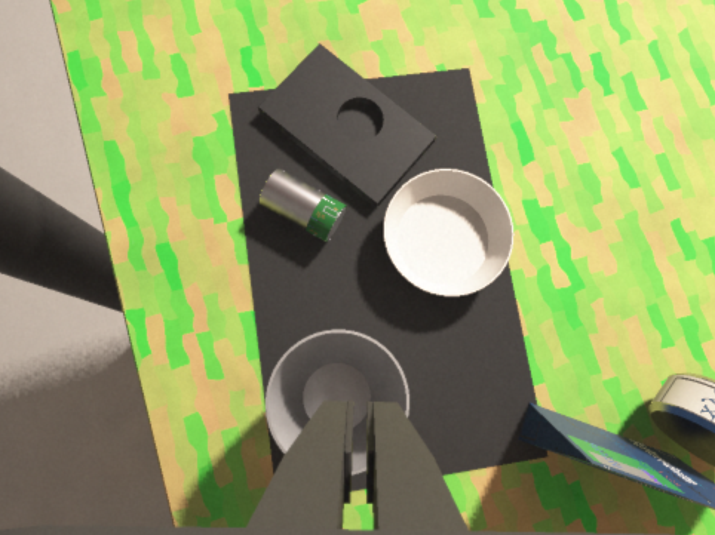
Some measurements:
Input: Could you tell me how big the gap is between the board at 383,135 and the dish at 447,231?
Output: 14 millimetres
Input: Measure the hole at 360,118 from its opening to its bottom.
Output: 10 millimetres
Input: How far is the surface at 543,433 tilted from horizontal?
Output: 90°
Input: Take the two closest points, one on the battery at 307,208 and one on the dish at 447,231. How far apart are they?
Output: 33 millimetres
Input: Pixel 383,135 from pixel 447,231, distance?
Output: 96 millimetres
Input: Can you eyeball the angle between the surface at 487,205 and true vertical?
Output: 28°
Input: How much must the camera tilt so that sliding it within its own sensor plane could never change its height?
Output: 12°
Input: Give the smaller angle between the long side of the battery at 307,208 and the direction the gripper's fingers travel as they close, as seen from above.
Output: 28°
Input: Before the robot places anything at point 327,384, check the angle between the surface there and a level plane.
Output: 0°
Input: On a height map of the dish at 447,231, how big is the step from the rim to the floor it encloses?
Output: 25 millimetres
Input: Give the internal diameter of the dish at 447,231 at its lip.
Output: 100 millimetres
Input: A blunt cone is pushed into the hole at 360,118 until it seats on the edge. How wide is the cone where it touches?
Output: 39 millimetres
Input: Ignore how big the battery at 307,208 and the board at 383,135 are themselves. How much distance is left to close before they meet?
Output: 19 millimetres
